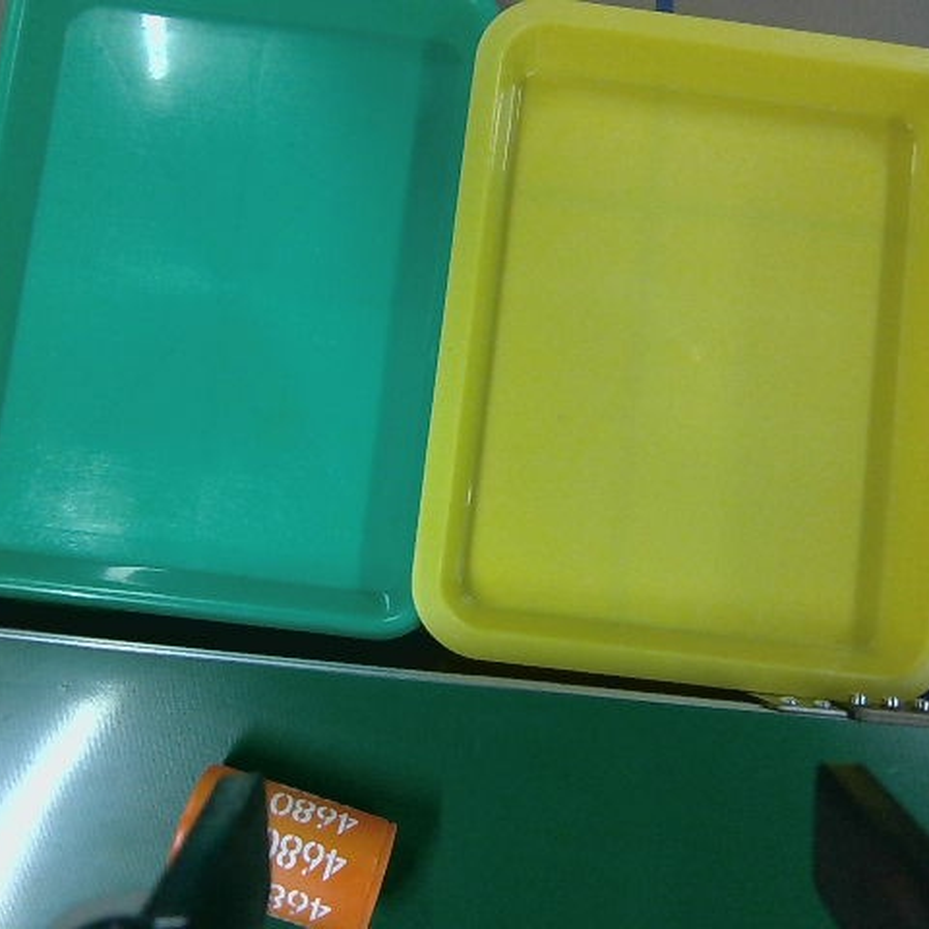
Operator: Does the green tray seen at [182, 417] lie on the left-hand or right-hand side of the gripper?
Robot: Left
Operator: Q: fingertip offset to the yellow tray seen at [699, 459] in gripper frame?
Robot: Right: 10.5 cm / up: 2.7 cm / forward: 30.6 cm
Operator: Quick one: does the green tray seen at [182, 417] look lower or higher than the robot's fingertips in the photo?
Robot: Higher
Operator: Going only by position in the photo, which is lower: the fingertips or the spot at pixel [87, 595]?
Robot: The fingertips
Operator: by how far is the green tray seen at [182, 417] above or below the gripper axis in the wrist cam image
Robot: Up: 4.9 cm
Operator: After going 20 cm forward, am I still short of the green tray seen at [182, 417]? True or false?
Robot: True
